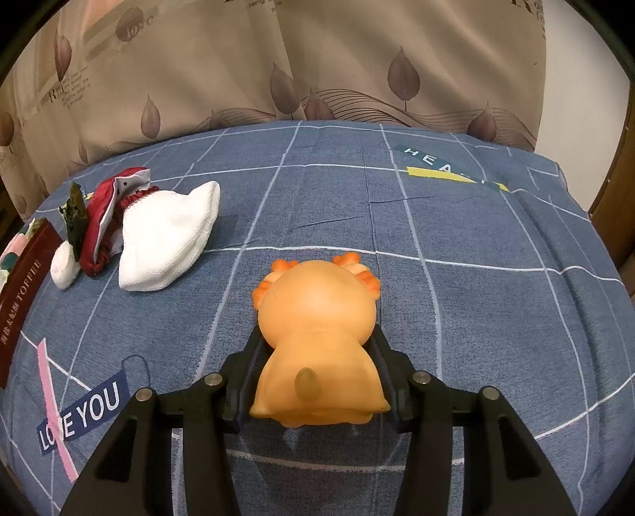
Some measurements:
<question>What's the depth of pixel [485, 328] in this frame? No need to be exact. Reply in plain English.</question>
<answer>The range from the camera to pixel [485, 328] is 0.12 metres.</answer>
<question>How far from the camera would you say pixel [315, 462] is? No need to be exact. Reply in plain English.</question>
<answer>The distance from the camera to pixel [315, 462] is 0.08 metres.</answer>
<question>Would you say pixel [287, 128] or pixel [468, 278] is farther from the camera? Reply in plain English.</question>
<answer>Of pixel [287, 128] and pixel [468, 278], the more distant from the viewpoint is pixel [287, 128].</answer>
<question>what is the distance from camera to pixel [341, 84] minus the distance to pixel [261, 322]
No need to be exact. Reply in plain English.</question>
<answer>Along the depth axis, pixel [341, 84] lies beyond pixel [261, 322] by 0.19 metres.</answer>
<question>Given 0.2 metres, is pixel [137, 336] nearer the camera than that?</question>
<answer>yes</answer>
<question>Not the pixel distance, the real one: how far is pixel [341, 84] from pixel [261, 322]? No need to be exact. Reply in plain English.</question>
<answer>The segment joining pixel [341, 84] and pixel [261, 322] has a length of 0.36 metres.</answer>
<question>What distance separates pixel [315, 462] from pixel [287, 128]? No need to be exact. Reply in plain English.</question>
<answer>Pixel [315, 462] and pixel [287, 128] sit about 0.37 metres from each other.</answer>
